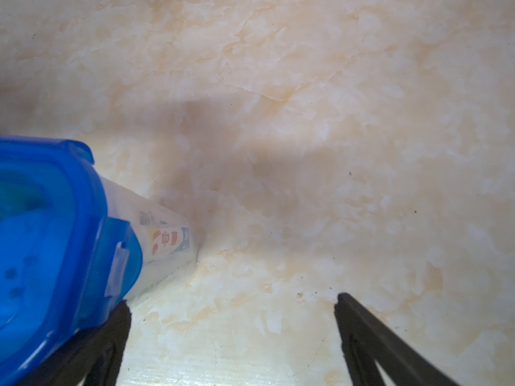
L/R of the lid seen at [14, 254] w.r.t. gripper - left
